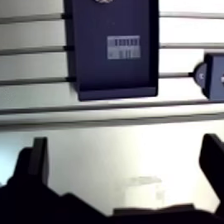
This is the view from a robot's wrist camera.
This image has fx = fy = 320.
Check whether the white label at [124, 46] measures more than 2 centimeters from side to side. Return a boolean.
Answer:
True
Quick question, how long is the white label at [124, 46]? No need to be exact.
Answer:
5 centimeters.
So how far away from us is the dark rectangular tray at [89, 64] in this picture? No need to be exact.
Answer:
48 centimeters.
